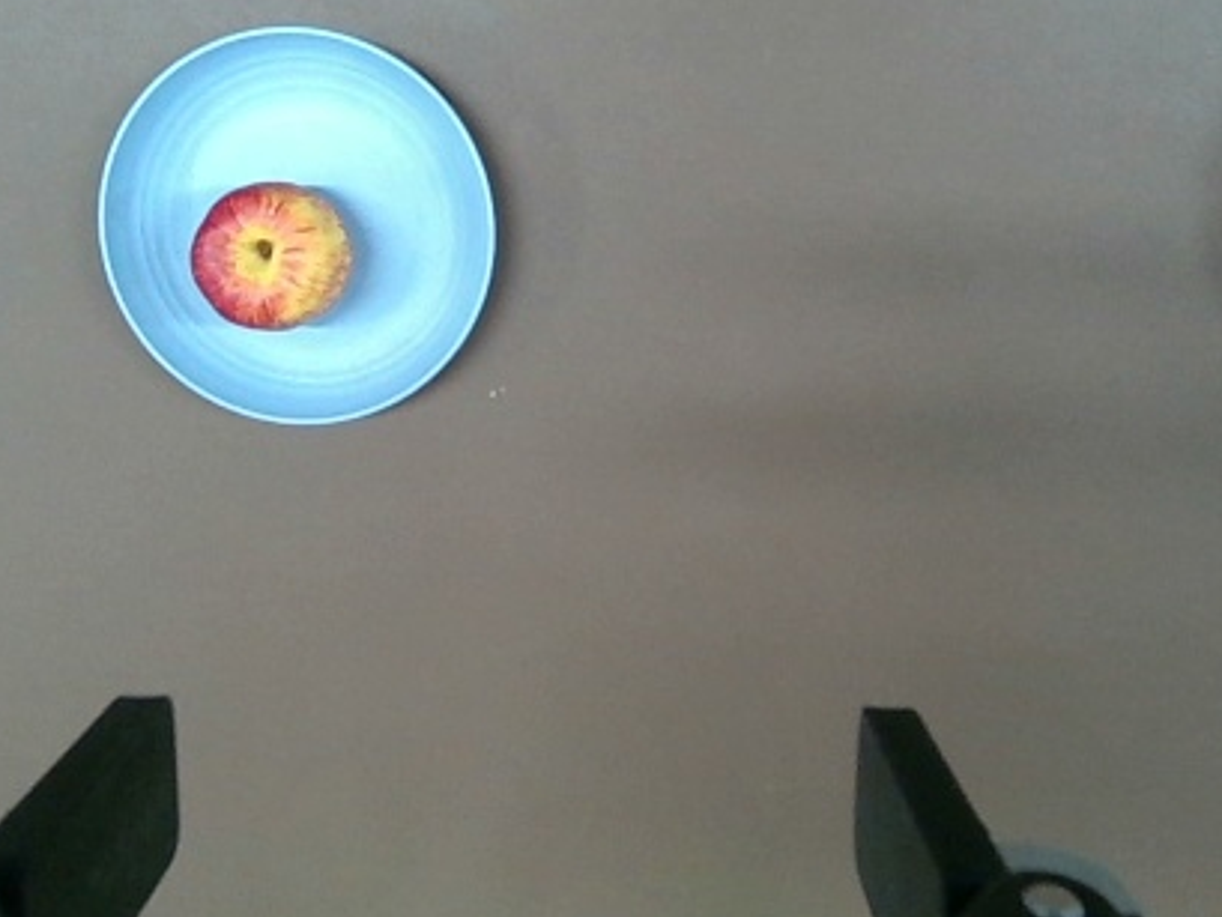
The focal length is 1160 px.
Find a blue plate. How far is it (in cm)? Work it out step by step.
Pixel: (273, 106)
Opposite edges: (100, 225), (494, 225)
Apparent span = 494 − 100 = 394 px
True span ≈ 19.9 cm
Depth = focal length × true span ÷ apparent span = 1160 × 19.9 ÷ 394 = 58.6 cm
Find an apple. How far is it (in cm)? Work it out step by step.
Pixel: (273, 246)
Opposite edges: (192, 256), (351, 256)
Apparent span = 351 − 192 = 159 px
True span ≈ 7.2 cm
Depth = focal length × true span ÷ apparent span = 1160 × 7.2 ÷ 159 = 52.5 cm
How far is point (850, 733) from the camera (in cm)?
64.4
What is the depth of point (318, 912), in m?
0.672
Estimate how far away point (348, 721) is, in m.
0.649
